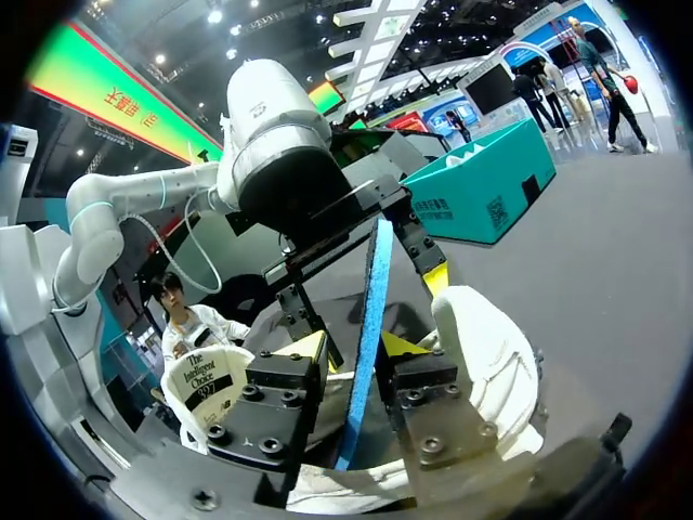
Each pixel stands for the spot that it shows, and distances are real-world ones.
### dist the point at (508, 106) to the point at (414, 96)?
3.17 m.

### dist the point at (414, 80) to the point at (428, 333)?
8.34 m.

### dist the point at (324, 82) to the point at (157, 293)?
6.91 m.

